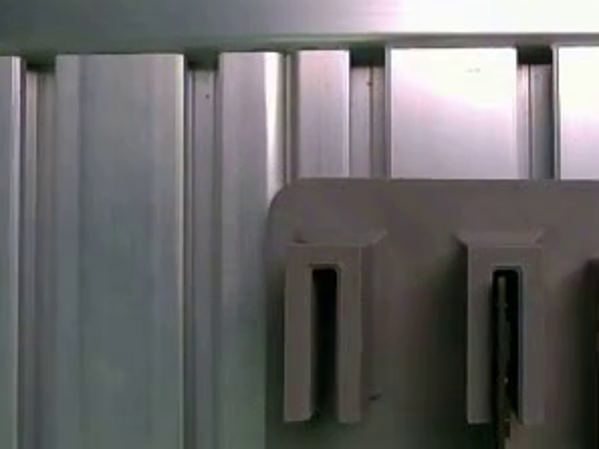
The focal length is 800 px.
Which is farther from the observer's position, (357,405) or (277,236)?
(277,236)

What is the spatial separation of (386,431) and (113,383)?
0.211 feet

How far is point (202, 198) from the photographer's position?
19.2cm

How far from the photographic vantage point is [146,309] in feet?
0.64

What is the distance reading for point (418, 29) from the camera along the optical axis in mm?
184

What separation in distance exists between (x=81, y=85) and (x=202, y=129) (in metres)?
0.03

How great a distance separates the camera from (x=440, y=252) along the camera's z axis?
178 millimetres

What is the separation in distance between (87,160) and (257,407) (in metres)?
0.07

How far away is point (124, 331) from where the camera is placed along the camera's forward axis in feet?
0.64

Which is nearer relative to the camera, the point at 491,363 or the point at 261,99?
the point at 491,363

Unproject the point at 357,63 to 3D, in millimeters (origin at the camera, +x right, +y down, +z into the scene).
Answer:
(14, -38, 188)

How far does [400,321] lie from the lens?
0.18 metres

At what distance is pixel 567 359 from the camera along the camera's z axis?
0.566 ft

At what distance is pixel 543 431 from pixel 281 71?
0.10 metres

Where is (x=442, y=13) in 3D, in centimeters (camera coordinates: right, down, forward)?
(3.3, -5.0, 18.3)

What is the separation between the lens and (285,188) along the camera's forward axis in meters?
0.18

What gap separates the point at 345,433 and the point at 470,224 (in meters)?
0.06

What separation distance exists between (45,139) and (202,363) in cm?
6.4

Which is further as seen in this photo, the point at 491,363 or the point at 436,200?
the point at 436,200

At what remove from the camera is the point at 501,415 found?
155 mm

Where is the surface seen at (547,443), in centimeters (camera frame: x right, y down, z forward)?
(5.5, 4.9, 17.4)
